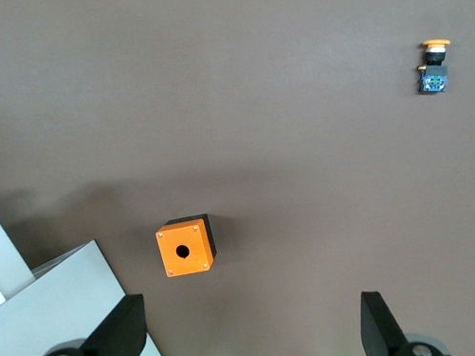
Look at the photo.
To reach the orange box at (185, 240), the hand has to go left.
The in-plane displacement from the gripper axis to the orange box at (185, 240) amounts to 131 millimetres left and 107 millimetres down.
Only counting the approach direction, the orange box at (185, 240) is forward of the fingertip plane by 409 millimetres.
